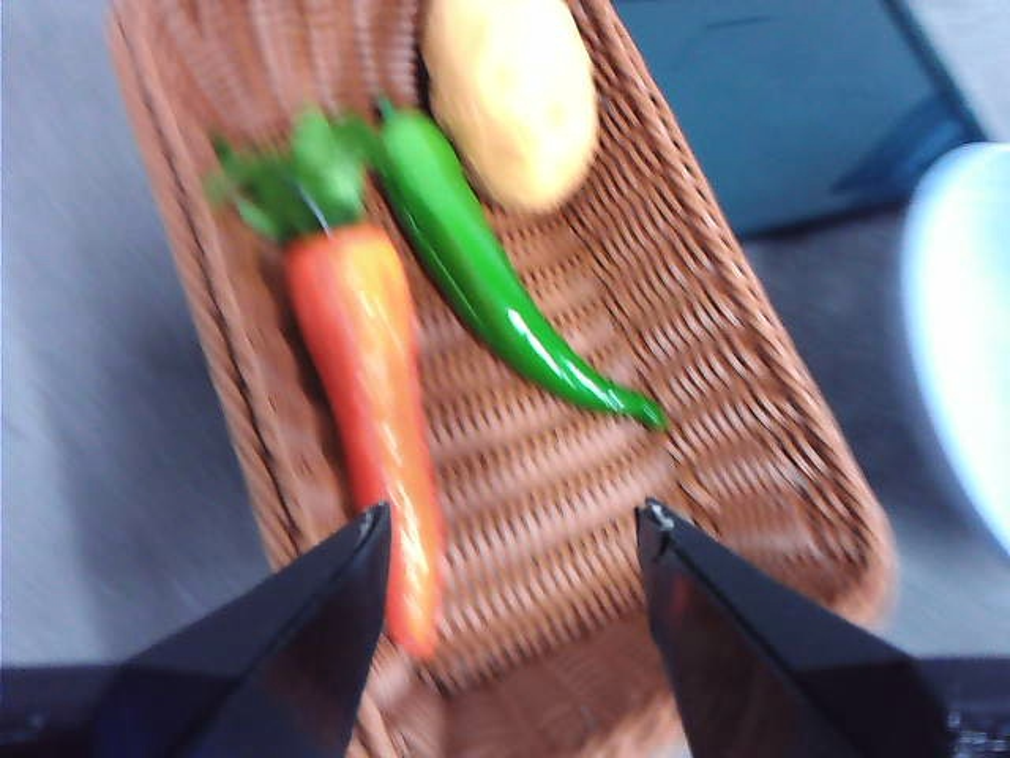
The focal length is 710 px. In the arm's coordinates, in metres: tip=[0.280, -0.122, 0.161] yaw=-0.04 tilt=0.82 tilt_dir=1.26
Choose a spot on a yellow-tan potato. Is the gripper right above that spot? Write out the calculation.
Yellow-tan potato: pixel (508, 95)
Spot straight below the gripper: (407, 632)
Error right in the image: about 0.019 m
Error up in the image: about 0.185 m
Image right, in the arm's axes = (cos(yaw), sin(yaw)) = (cos(-0.04), sin(-0.04)) = (0.999, -0.040)
Image up, in the arm's axes = (-sin(yaw), cos(yaw)) = (0.040, 0.999)
Move = error right * image right + error up * image up = 0.019 * (0.999, -0.040) + 0.185 * (0.040, 0.999) = (0.026, 0.184) m
Target = tip + move = (0.280, -0.122) + (0.026, 0.184) = (0.306, 0.062) m
Distance to move = sqrt(0.026^2 + 0.184^2) = 0.186 m
Lined up (within 0.02 m)? 0.186 >= 0.02, so no
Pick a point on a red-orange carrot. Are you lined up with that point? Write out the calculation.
Red-orange carrot: pixel (365, 387)
Spot straight below the gripper: (407, 632)
Error right in the image: about -0.024 m
Error up in the image: about 0.073 m
Image right, in the arm's axes = (cos(yaw), sin(yaw)) = (cos(-0.04), sin(-0.04)) = (0.999, -0.040)
Image up, in the arm's axes = (-sin(yaw), cos(yaw)) = (0.040, 0.999)
Move = error right * image right + error up * image up = -0.024 * (0.999, -0.040) + 0.073 * (0.040, 0.999) = (-0.021, 0.074) m
Target = tip + move = (0.280, -0.122) + (-0.021, 0.074) = (0.259, -0.048) m
Distance to move = sqrt((-0.021)^2 + 0.074^2) = 0.077 m
Lined up (within 0.02 m)? 0.077 >= 0.02, so no
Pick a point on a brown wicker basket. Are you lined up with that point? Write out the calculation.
Brown wicker basket: pixel (740, 397)
Spot straight below the gripper: (407, 632)
Error right in the image: about 0.118 m
Error up in the image: about 0.084 m
Image right, in the arm's axes = (cos(yaw), sin(yaw)) = (cos(-0.04), sin(-0.04)) = (0.999, -0.040)
Image up, in the arm's axes = (-sin(yaw), cos(yaw)) = (0.040, 0.999)
Move = error right * image right + error up * image up = 0.118 * (0.999, -0.040) + 0.084 * (0.040, 0.999) = (0.121, 0.079) m
Target = tip + move = (0.280, -0.122) + (0.121, 0.079) = (0.401, -0.043) m
Distance to move = sqrt(0.121^2 + 0.079^2) = 0.145 m
Lined up (within 0.02 m)? 0.145 >= 0.02, so no
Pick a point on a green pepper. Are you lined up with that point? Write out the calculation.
Green pepper: pixel (488, 277)
Spot straight below the gripper: (407, 632)
Error right in the image: about 0.018 m
Error up in the image: about 0.124 m
Image right, in the arm's axes = (cos(yaw), sin(yaw)) = (cos(-0.04), sin(-0.04)) = (0.999, -0.040)
Image up, in the arm's axes = (-sin(yaw), cos(yaw)) = (0.040, 0.999)
Move = error right * image right + error up * image up = 0.018 * (0.999, -0.040) + 0.124 * (0.040, 0.999) = (0.023, 0.123) m
Target = tip + move = (0.280, -0.122) + (0.023, 0.123) = (0.303, 0.001) m
Distance to move = sqrt(0.023^2 + 0.123^2) = 0.125 m
Lined up (within 0.02 m)? 0.125 >= 0.02, so no
